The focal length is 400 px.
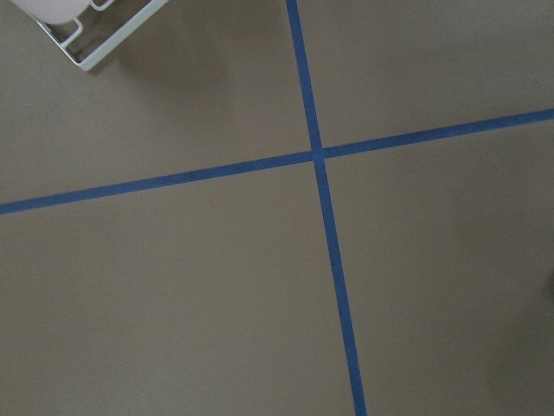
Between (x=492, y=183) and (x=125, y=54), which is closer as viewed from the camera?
(x=492, y=183)

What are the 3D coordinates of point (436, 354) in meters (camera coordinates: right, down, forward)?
(0.141, 0.128, 0.357)

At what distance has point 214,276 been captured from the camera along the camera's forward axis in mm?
370

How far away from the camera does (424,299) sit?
359 mm

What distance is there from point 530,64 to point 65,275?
468mm

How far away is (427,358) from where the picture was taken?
1.171 feet

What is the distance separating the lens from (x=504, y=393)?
1.157 feet

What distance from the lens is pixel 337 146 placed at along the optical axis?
36.8 cm

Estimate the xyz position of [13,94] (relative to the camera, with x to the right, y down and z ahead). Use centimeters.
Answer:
(-25.6, -11.2, 38.8)

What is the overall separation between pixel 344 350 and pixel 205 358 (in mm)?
126

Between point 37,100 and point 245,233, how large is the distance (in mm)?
239

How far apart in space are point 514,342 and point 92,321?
0.38m

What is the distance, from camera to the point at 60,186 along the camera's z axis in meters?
0.38

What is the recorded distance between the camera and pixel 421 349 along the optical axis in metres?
0.36

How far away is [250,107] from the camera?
0.37m

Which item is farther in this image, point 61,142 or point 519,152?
point 61,142

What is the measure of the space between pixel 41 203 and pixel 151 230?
0.11m

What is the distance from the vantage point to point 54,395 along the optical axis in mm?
373

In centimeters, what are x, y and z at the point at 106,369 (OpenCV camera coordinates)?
(-15.8, 14.7, 37.2)

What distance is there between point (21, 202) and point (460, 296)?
41.5cm
